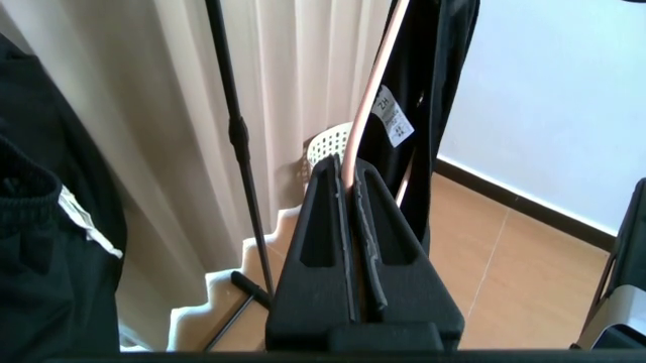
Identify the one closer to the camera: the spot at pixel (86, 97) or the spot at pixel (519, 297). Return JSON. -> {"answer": "spot at pixel (86, 97)"}
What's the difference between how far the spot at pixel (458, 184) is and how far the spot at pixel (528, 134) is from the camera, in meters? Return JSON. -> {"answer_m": 0.36}
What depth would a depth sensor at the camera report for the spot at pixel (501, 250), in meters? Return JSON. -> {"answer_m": 1.37}
